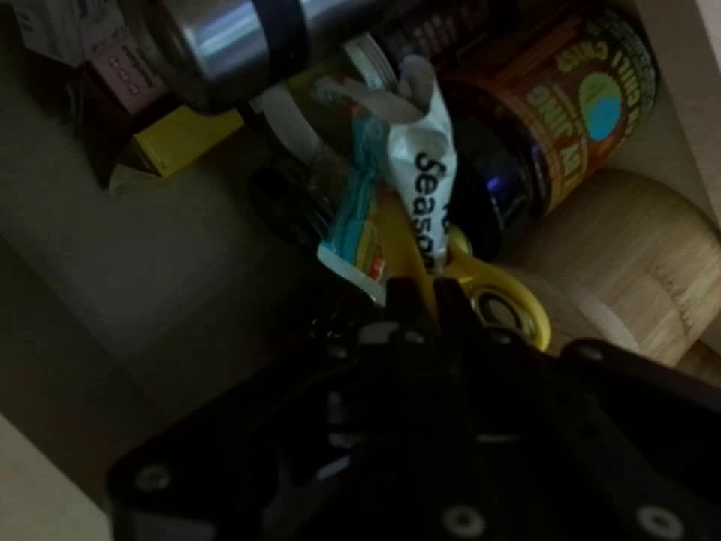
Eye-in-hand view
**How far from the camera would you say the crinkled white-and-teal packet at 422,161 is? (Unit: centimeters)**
16 centimeters

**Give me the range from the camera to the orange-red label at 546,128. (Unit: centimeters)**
18 centimeters

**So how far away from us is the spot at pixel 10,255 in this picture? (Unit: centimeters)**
32 centimeters

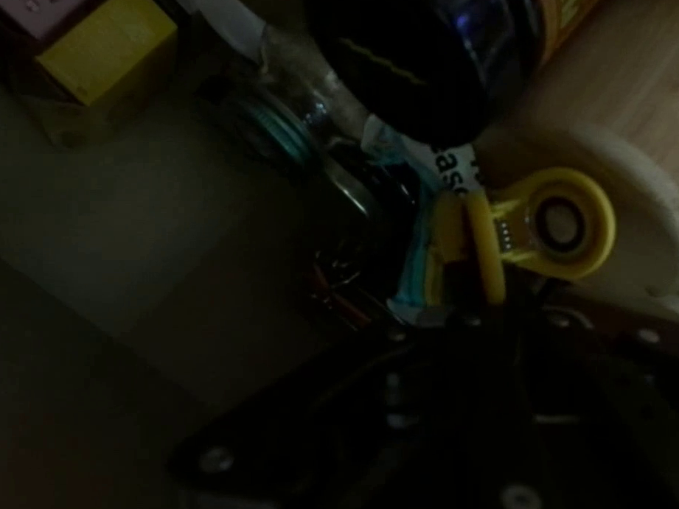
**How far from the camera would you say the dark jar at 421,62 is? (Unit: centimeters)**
14 centimeters

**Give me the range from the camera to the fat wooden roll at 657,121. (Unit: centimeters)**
14 centimeters

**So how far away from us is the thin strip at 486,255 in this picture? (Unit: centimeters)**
15 centimeters

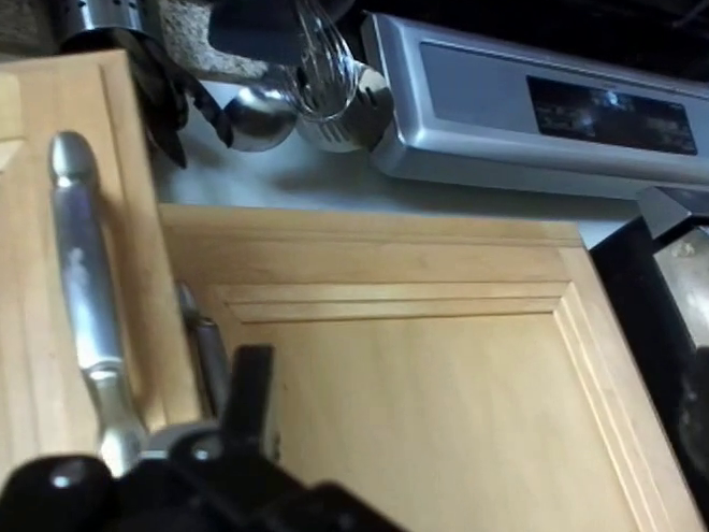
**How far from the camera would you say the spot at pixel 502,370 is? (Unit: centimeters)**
50 centimeters

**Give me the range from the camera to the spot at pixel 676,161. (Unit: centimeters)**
117 centimeters

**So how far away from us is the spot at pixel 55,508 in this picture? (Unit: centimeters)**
10 centimeters

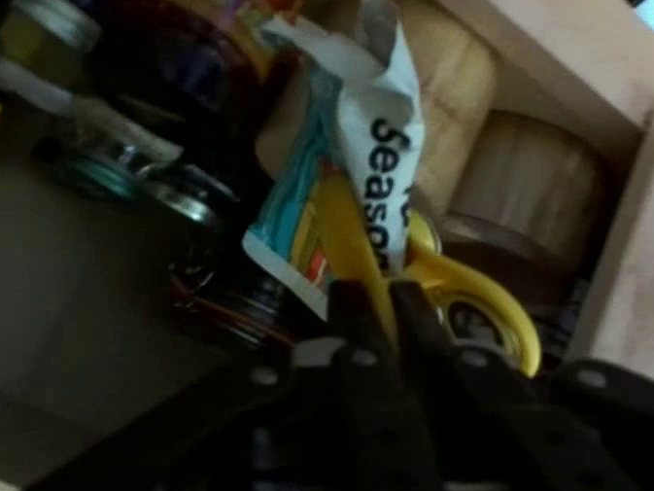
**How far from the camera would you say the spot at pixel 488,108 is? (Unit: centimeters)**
32 centimeters

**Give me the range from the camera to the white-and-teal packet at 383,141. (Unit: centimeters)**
17 centimeters

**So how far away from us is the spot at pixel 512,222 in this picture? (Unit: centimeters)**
33 centimeters

